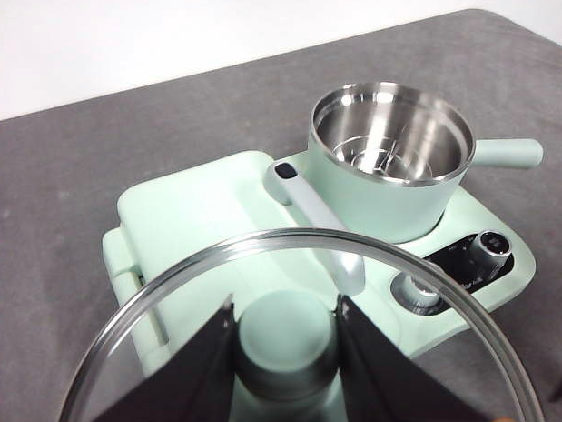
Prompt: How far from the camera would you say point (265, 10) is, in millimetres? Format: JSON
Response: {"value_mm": 706}

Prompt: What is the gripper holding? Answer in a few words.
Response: a glass lid by its knob

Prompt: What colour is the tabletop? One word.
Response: Grey

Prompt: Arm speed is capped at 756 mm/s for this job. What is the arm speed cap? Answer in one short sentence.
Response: The arm speed cap is 756 mm/s.

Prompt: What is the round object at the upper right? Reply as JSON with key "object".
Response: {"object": "pot"}

